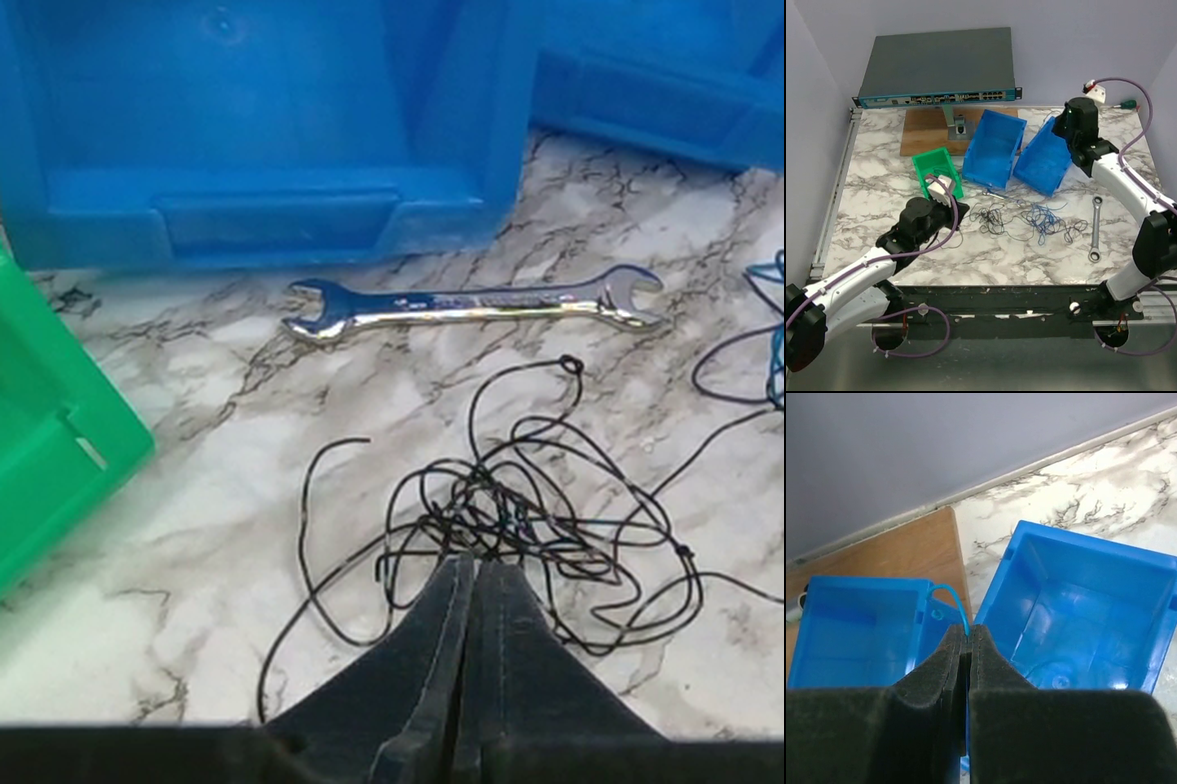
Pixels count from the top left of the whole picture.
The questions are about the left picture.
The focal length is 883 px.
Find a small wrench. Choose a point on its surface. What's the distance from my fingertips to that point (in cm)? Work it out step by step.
Where the fingertips would meet: at (483, 587), depth ~ 14.9 cm
Small wrench: at (467, 304), depth ~ 32.8 cm
Ahead = object depth - fingertip depth = 32.8 - 14.9 = 17.9 cm
Right of the fingertips ~ -1.3 cm
Down from the fingertips ~ -8.3 cm
Total distance = sqrt(ahead**2 + right**2 + down**2) = sqrt(17.9**2 + (-1.3)**2 + (-8.3)**2) = 19.8 cm
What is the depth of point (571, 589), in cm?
30.0
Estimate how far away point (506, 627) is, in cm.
10.8
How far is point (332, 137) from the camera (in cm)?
33.3
